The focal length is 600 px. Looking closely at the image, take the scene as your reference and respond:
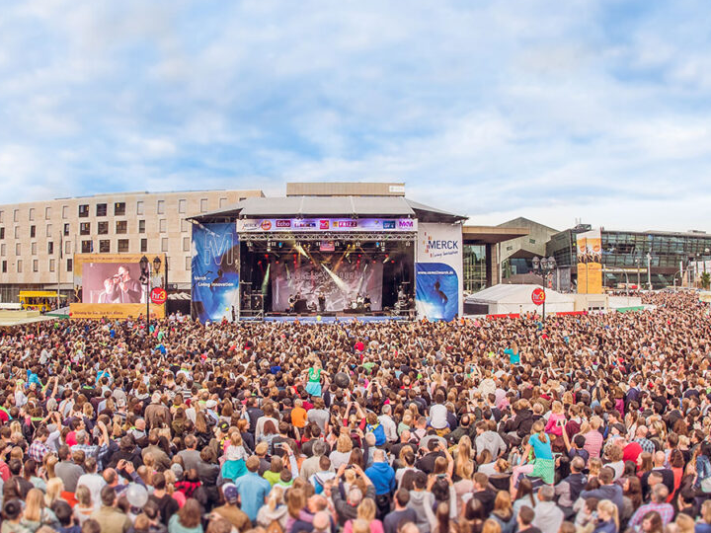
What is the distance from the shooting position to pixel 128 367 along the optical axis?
13.4 meters

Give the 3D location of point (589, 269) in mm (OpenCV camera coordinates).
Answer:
(15089, 207, 40011)

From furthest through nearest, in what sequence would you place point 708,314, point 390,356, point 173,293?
point 173,293, point 708,314, point 390,356

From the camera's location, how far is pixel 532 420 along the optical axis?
323 inches

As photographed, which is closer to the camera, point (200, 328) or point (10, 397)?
point (10, 397)

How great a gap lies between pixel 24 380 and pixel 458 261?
81.9 ft

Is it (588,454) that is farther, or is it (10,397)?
(10,397)

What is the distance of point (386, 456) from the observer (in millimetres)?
6880

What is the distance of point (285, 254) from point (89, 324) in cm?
1237

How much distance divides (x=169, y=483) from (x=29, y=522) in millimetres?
1174

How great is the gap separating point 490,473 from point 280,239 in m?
24.4

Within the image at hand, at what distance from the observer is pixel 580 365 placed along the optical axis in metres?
14.0

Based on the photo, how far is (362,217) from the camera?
31.0 metres

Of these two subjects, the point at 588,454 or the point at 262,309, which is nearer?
the point at 588,454

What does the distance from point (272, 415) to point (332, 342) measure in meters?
10.2

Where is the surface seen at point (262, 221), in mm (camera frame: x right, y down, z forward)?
(-4666, -2236, 29745)

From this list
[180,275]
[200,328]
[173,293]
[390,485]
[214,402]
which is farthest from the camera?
[180,275]

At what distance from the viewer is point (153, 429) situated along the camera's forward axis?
285 inches

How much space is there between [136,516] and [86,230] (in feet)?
222

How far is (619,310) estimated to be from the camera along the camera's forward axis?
37974 mm

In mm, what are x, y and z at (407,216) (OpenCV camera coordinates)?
(2552, -2508, 30390)

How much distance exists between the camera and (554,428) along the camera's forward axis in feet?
26.3

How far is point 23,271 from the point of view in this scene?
6779 centimetres
